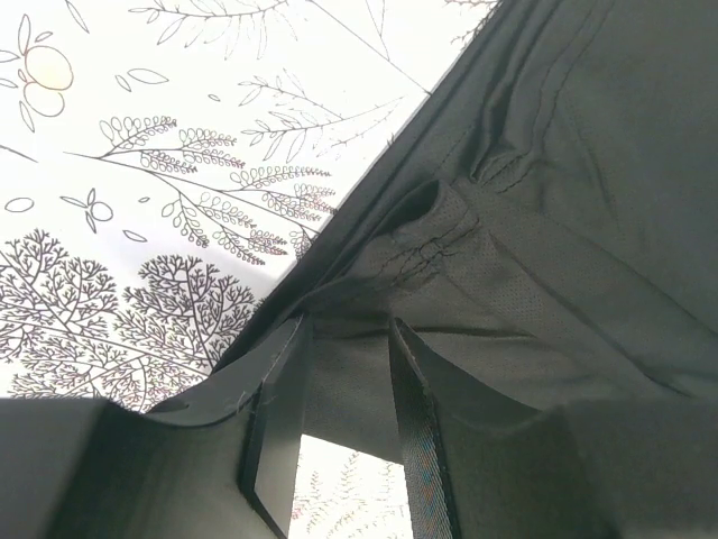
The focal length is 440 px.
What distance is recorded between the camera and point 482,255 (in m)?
0.15

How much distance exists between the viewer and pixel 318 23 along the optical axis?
110 millimetres

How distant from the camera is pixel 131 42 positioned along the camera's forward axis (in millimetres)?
104

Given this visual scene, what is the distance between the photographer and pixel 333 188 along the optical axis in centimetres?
13.2

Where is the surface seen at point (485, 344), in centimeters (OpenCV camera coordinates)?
(5.2, 2.7, 17.0)

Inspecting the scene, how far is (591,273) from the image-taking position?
0.17 meters

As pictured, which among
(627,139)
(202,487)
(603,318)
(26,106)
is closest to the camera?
(202,487)

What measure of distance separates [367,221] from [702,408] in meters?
0.11

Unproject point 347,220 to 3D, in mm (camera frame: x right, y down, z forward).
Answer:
(-1, -17, 138)

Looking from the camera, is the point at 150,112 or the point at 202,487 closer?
the point at 202,487

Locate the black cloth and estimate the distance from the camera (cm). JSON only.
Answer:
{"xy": [583, 168], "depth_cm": 14.2}

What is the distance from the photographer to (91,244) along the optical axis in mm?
126

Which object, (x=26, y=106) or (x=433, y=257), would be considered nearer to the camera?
(x=26, y=106)

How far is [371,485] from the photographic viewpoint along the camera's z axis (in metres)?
0.21

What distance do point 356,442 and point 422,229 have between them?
0.10 metres

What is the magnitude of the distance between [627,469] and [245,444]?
0.05 meters

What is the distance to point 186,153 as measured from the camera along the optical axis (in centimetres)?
11.9

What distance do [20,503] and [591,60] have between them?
0.507 feet
